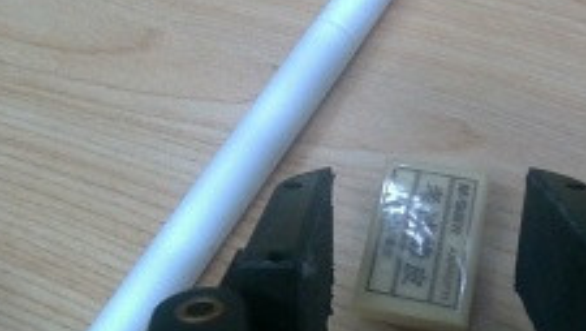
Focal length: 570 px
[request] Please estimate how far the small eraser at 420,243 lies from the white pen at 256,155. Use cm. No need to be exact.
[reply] Approximately 4 cm.
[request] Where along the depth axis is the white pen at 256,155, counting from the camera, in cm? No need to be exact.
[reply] Roughly 13 cm from the viewpoint.
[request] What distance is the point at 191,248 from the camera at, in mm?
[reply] Close to 123 mm.
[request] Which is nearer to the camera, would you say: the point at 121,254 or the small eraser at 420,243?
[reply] the small eraser at 420,243
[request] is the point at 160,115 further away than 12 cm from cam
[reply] yep
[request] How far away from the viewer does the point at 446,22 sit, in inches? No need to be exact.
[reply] Looks like 6 in.
